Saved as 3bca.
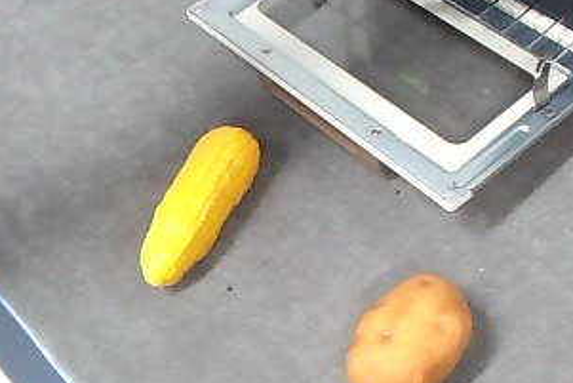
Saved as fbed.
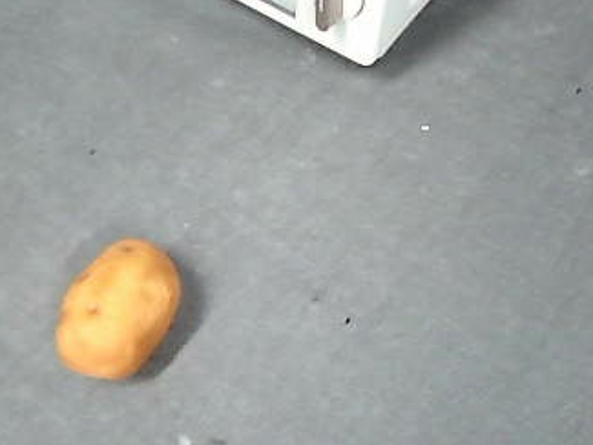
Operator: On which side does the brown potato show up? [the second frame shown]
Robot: Left
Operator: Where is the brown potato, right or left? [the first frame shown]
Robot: Right
